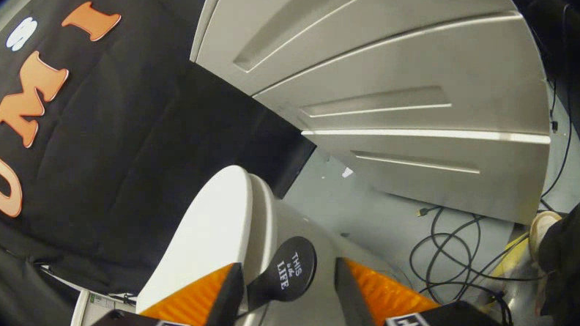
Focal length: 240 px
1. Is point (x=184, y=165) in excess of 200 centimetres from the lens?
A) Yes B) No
B)
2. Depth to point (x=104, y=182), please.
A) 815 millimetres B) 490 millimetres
A)
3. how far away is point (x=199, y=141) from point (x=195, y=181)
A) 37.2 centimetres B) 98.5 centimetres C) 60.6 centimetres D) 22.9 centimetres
D)
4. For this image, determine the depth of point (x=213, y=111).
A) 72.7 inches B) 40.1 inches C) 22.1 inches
B)
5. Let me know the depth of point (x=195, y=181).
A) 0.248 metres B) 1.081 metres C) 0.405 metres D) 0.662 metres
B)
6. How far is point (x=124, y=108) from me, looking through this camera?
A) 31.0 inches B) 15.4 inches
A)
